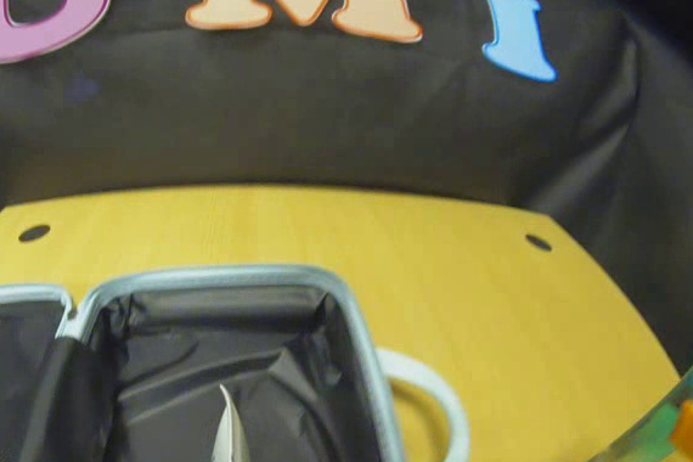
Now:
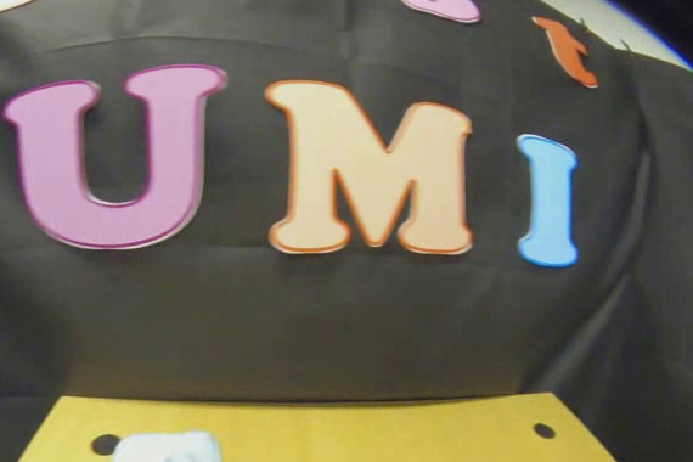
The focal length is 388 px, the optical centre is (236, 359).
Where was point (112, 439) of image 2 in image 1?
[41, 228]
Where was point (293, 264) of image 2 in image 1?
[214, 41]
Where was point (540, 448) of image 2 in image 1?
[533, 255]
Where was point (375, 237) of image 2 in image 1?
[302, 17]
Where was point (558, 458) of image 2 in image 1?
[554, 268]
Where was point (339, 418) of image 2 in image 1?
[289, 202]
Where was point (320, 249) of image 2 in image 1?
[240, 25]
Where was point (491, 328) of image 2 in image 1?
[463, 122]
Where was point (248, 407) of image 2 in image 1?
[189, 196]
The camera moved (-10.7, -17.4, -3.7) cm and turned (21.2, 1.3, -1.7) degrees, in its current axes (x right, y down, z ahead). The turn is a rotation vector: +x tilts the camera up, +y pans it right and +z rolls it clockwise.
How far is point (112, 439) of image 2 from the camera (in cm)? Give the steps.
Match in image 1: (41, 228)
Lens distortion: too large to triangulate
Depth ≈ 60.8 cm
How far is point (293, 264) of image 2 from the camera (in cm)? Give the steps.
Match in image 1: (214, 41)
Lens distortion: too large to triangulate
Depth ≈ 54.3 cm
